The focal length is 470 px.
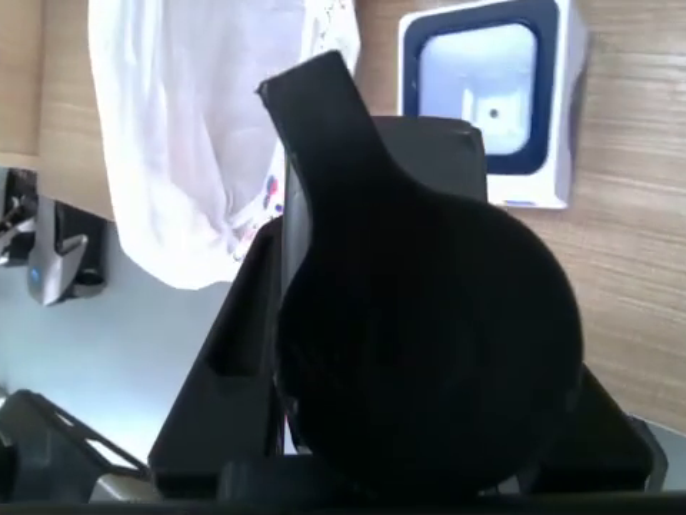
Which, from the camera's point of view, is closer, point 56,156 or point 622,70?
point 622,70

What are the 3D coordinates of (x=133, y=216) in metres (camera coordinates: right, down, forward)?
(-0.176, -0.034, 0.384)

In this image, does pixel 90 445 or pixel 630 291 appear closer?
pixel 630 291

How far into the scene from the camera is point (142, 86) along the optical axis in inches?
15.59

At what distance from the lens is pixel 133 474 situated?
42.3 cm

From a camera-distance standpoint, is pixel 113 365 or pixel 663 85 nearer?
pixel 663 85

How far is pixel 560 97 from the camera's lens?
0.806 ft

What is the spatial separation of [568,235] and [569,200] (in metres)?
0.021

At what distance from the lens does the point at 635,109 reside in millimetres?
267

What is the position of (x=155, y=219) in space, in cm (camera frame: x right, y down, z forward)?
(-16.3, -3.3, 39.6)

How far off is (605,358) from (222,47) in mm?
407

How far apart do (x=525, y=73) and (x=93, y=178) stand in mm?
524

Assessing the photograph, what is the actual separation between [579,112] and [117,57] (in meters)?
0.351

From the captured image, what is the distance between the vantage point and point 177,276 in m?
0.387

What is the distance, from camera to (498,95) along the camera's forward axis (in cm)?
24.7

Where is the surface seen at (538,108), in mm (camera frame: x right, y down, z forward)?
(102, -78, 247)

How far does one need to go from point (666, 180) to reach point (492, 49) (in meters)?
0.120

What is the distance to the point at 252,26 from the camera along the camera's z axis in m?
0.417

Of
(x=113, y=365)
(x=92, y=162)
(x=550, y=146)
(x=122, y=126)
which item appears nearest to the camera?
(x=550, y=146)

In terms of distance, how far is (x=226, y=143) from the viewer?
1.437 feet

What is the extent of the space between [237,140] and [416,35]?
8.58 inches

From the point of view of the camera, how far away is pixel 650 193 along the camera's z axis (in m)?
0.264

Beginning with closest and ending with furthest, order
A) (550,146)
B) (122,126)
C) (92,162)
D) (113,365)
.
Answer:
1. (550,146)
2. (122,126)
3. (92,162)
4. (113,365)
